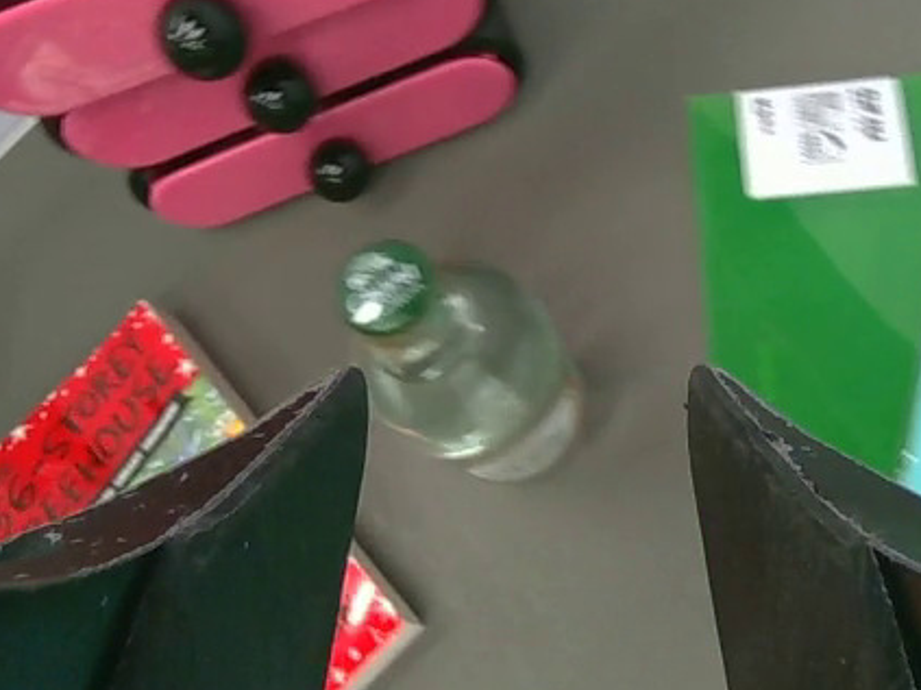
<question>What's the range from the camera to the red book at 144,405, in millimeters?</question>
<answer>384 millimeters.</answer>
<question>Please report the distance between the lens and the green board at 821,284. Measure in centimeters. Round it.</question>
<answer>37 centimeters.</answer>
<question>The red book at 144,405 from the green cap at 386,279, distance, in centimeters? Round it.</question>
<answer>22 centimeters.</answer>
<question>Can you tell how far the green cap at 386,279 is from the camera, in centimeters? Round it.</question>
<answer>22 centimeters.</answer>
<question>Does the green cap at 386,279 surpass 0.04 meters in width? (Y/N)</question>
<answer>N.</answer>
